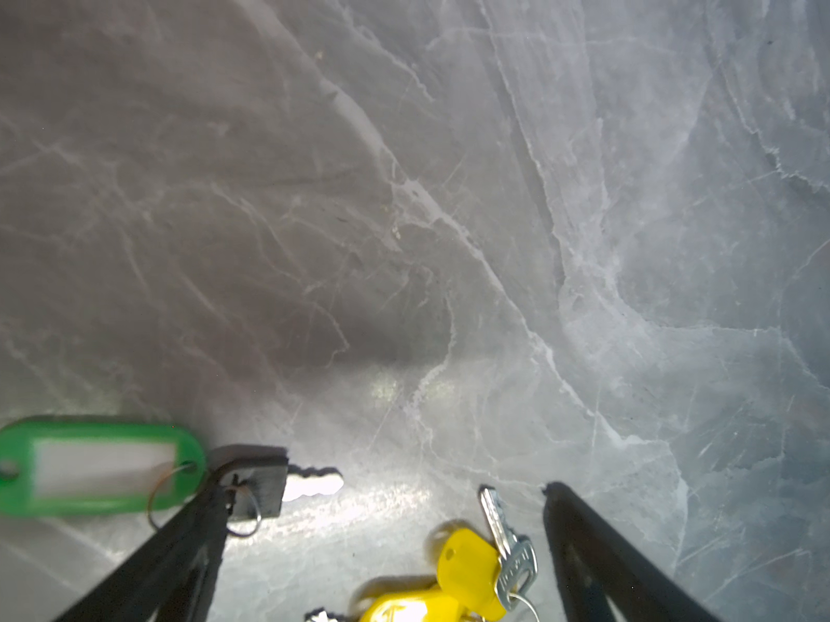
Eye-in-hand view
The yellow tag located at column 470, row 558 is placed, relative to the green tag located at column 48, row 467, to the right in this shot.
best vertical move in the frame to get away from the yellow tag located at column 470, row 558: up
Pushing the yellow tag located at column 470, row 558 to the green tag located at column 48, row 467 moves it, in depth from the camera, closer
